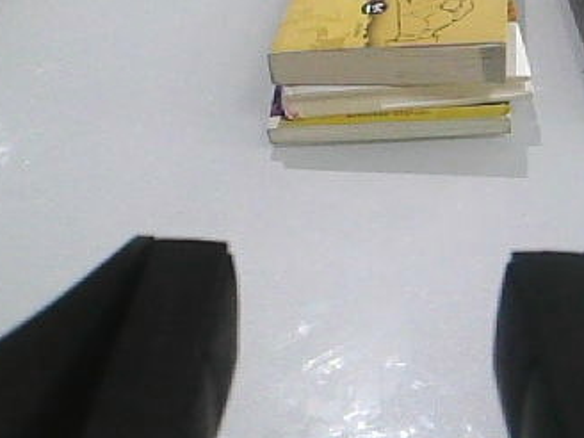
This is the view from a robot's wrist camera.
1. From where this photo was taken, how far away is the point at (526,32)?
About 61.1cm.
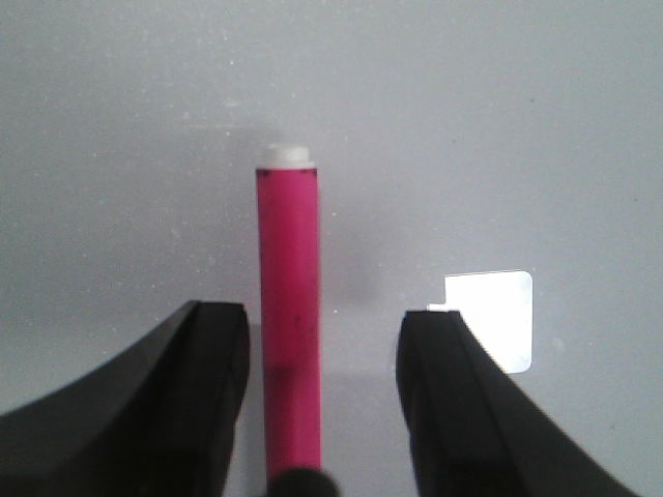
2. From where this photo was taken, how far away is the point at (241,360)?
About 10.5cm.
